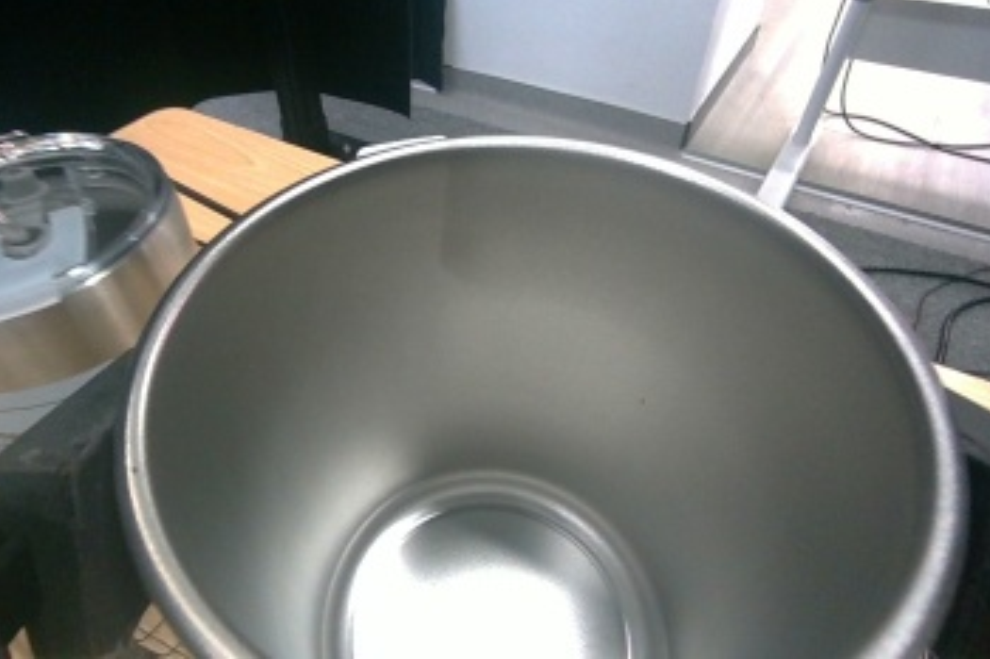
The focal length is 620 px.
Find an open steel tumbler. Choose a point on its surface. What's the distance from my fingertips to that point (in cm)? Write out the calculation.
Where the fingertips would meet: at (488, 354), depth ≈ 11.2 cm
Open steel tumbler: at (521, 405), depth ≈ 11.5 cm
Forward = object depth − fingertip depth = 11.5 − 11.2 = 0.3 cm
Right of the fingertips ≈ 0.6 cm
Down from the fingertips ≈ 1.0 cm
Total distance = √(forward² + right² + down²) = √(0.3² + 0.6² + 1.0²) = 1.2 cm
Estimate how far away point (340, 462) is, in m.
0.106
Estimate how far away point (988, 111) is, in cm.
178.0
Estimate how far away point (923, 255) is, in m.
1.412
